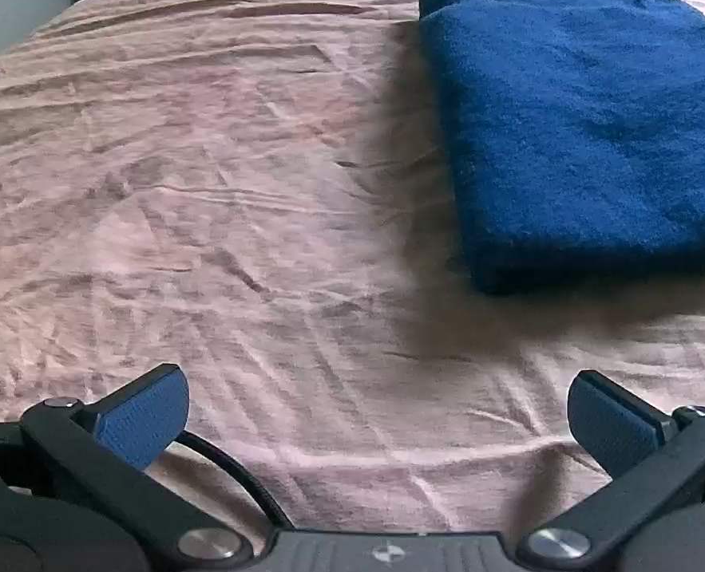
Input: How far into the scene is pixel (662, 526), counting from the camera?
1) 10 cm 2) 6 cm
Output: 2
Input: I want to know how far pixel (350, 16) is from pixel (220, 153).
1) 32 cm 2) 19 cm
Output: 2
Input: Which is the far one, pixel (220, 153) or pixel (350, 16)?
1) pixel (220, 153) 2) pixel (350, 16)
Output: 2
